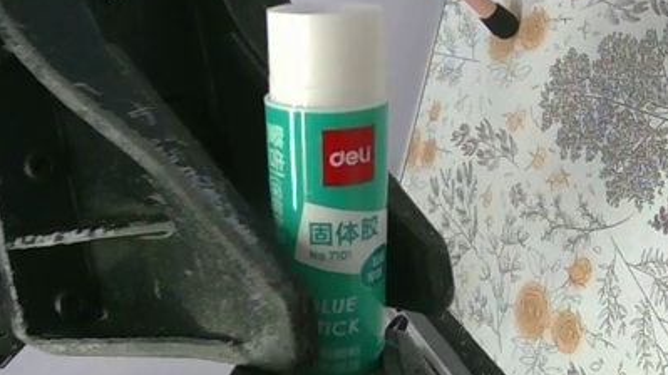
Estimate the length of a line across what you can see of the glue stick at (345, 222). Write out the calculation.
True size ≈ 1.7 cm
Endpoints: (277, 222), (385, 222)
Size in the image = 385 - 277 = 108 px
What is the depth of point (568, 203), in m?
0.47
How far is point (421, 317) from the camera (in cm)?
65.6
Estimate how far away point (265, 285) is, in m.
0.11
